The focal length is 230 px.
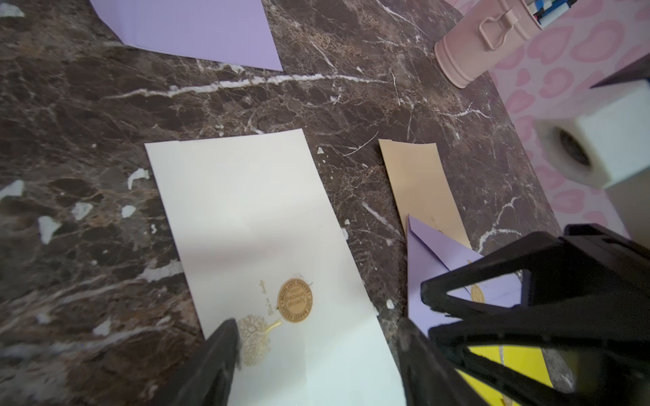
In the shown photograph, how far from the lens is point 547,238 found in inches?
4.95

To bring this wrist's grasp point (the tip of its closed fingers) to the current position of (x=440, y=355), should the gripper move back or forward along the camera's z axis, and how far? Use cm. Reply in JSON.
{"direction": "back", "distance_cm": 2.1}

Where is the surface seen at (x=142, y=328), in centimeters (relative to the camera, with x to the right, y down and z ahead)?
(-8.3, 5.6, 10.8)

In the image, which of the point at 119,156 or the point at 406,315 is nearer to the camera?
the point at 119,156

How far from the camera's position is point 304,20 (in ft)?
0.782

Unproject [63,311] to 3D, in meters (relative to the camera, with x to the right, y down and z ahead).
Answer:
(-0.109, 0.044, 0.097)

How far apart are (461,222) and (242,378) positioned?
0.893 ft

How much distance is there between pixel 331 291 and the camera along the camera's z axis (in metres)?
0.162

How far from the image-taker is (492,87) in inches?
20.07

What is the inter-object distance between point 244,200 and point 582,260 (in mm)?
186

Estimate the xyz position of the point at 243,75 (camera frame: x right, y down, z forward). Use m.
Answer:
(-0.058, -0.093, 0.179)

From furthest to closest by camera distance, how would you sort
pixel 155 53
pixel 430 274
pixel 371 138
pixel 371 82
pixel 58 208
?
pixel 371 82, pixel 371 138, pixel 430 274, pixel 155 53, pixel 58 208

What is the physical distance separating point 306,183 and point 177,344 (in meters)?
0.120

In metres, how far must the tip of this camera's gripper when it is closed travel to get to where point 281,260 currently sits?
0.062

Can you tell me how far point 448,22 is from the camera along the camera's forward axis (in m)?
0.490

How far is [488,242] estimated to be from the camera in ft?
0.984

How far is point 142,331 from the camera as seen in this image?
0.352 feet

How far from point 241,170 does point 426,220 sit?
0.625 feet

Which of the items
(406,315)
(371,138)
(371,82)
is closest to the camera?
(406,315)

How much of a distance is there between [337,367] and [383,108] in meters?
0.243

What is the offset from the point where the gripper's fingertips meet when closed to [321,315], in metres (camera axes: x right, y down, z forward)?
(0.002, 0.021, 0.058)

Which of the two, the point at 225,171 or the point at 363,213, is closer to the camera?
the point at 225,171

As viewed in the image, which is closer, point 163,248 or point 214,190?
point 163,248

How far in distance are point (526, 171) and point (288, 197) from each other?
0.538m

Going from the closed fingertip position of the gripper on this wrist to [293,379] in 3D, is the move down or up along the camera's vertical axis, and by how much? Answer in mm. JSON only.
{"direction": "down", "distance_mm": 47}

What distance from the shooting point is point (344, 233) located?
185 mm

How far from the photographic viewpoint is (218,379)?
3.01 inches
